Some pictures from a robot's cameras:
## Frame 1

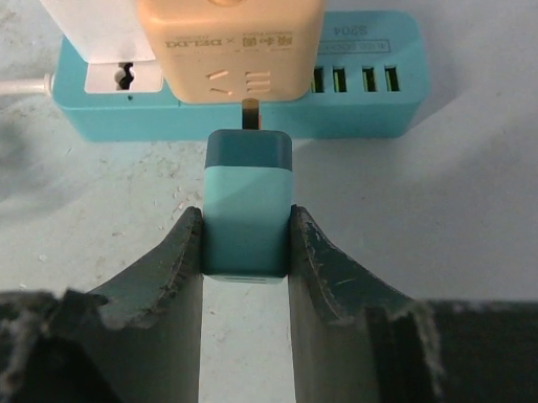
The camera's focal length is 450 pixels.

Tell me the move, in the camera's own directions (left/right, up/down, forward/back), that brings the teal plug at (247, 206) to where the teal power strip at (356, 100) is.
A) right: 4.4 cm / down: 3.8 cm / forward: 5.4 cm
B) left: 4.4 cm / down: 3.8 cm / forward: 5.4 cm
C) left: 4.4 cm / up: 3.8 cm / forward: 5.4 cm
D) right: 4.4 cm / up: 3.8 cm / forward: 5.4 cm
D
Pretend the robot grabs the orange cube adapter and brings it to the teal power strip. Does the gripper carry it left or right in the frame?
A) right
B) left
A
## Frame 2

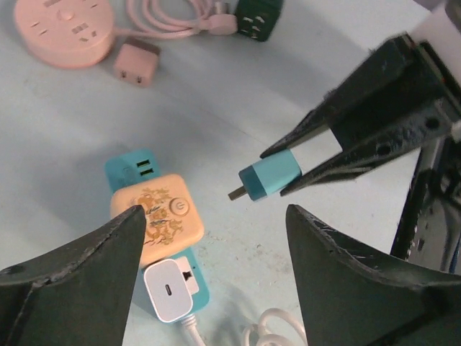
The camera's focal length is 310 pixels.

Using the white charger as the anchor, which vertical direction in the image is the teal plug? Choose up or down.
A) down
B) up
B
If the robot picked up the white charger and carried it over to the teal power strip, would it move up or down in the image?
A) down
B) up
B
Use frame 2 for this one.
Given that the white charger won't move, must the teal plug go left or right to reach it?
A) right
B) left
B
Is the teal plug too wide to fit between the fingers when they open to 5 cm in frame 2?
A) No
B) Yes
A
